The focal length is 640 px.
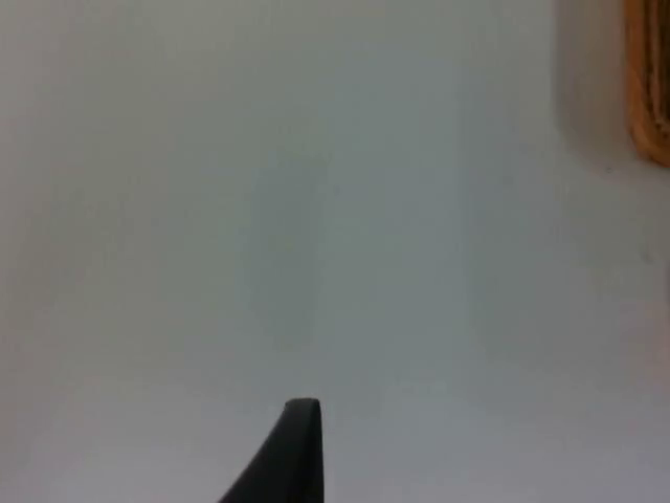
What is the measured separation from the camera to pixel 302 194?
0.393m

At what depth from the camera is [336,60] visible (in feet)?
1.363

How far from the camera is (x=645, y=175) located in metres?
0.413

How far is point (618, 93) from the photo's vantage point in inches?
16.73

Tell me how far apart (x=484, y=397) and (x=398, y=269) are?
89mm

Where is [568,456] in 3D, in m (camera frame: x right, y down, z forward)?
(0.131, 0.110, 0.370)

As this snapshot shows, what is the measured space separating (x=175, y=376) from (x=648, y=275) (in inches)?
11.43

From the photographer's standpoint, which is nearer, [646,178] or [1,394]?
[1,394]

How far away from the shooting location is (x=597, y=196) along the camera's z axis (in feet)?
1.338

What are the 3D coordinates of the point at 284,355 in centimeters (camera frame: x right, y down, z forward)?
(-3.2, 5.3, 37.0)

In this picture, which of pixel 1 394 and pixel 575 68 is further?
pixel 575 68

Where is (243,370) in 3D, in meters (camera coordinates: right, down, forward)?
(-0.054, 0.061, 0.366)

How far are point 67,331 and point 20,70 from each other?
16.7 cm

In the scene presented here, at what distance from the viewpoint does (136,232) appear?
38.0 cm

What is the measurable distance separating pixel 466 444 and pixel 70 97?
0.314 metres

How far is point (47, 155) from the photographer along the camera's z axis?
387 mm

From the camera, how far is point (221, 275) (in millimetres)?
378

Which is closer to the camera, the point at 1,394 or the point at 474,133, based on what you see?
the point at 1,394

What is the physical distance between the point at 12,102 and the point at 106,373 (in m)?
0.177

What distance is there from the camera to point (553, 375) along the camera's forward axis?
38.0 cm

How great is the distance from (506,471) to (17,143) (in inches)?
13.54
